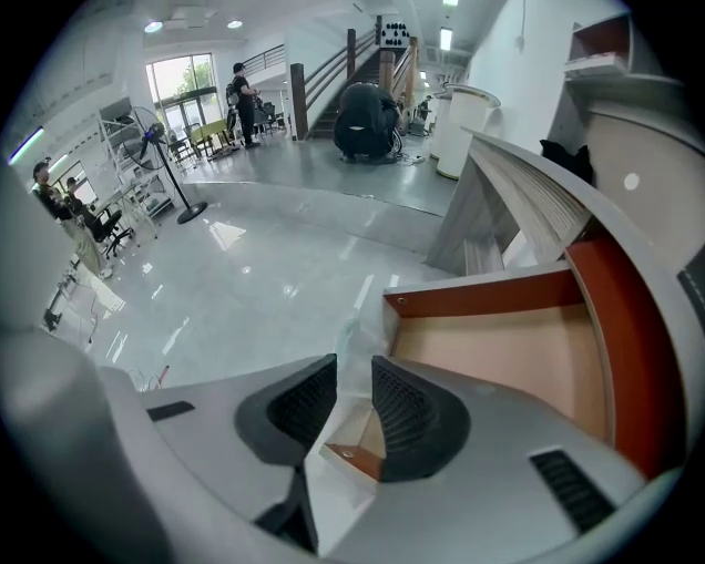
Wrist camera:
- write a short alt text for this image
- a fisheye view past a gripper's dark jaws into a bright indoor space with a glossy floor.
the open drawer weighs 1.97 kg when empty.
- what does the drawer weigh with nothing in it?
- it weighs 1.97 kg when empty.
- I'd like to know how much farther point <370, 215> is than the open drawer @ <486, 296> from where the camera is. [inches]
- approximately 31.8 inches
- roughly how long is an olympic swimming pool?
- 50 metres
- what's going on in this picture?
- a gripper is held near an open wooden-bottomed drawer in a big white room, with a few people, a fan and some stairs in the background.
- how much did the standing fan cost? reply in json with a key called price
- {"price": "can't tell from the photo"}
